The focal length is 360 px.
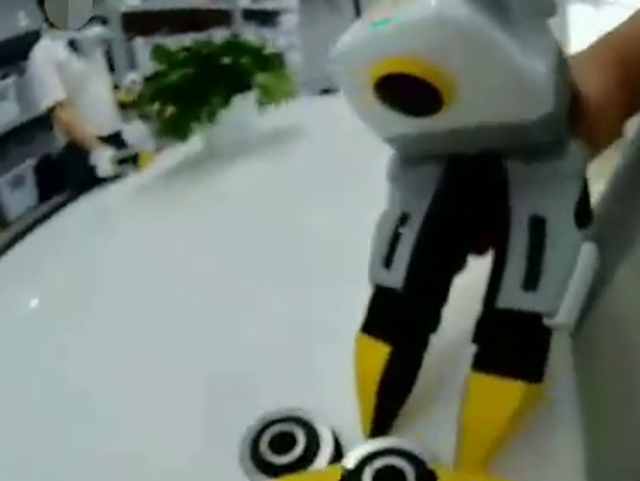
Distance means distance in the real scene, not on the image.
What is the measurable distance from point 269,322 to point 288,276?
0.181 feet

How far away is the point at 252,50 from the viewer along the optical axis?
2.299 feet

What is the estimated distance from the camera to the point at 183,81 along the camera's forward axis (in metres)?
0.675

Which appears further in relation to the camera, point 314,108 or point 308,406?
point 314,108

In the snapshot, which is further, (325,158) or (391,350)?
(325,158)

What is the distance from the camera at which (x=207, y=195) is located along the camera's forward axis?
1.798 feet

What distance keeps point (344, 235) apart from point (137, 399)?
0.220m

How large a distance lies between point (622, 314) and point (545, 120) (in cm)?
15.7

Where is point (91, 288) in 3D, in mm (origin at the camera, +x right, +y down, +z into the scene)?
(-272, 43, 368)

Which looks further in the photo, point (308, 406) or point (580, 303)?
point (308, 406)

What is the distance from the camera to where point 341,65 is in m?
0.112

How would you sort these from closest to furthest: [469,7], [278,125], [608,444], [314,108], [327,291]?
[469,7] < [608,444] < [327,291] < [278,125] < [314,108]

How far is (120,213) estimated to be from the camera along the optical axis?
631 millimetres

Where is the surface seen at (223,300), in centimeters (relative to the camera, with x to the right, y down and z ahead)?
(-7.7, 4.5, 27.8)

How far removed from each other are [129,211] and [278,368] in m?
0.550

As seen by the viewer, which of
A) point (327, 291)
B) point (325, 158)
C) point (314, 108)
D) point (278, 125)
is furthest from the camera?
point (314, 108)

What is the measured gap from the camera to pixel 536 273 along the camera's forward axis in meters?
0.105

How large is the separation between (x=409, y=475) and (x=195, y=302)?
0.225 m

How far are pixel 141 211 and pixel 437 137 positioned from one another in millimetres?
580

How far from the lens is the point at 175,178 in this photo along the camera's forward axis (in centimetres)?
73.9

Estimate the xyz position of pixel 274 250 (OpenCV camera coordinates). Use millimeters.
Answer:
(-41, 9, 332)

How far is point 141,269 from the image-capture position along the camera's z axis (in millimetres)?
373

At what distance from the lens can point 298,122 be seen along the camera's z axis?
3.441ft
